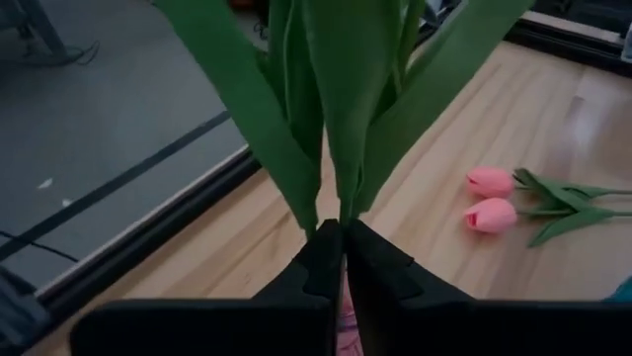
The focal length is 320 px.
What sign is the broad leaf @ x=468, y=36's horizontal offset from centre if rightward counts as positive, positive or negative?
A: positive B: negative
A
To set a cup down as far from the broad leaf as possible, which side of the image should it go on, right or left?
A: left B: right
A
